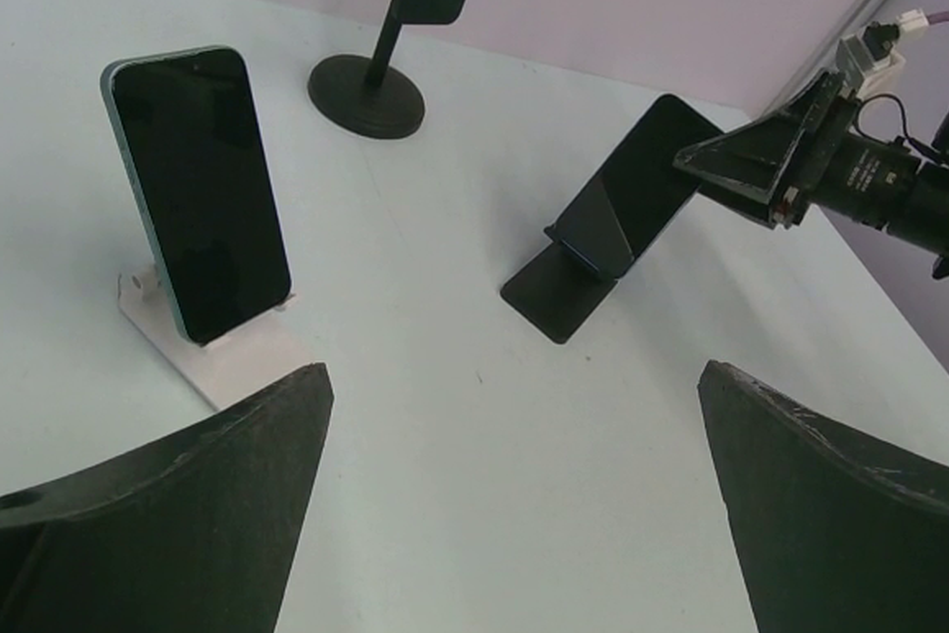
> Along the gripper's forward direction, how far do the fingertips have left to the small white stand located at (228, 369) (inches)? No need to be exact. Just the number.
5
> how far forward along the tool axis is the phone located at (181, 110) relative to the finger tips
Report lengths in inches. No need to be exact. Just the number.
7
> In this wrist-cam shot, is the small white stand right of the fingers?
no
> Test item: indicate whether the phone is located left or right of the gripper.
left
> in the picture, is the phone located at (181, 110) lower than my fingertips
no
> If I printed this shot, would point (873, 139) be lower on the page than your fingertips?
no
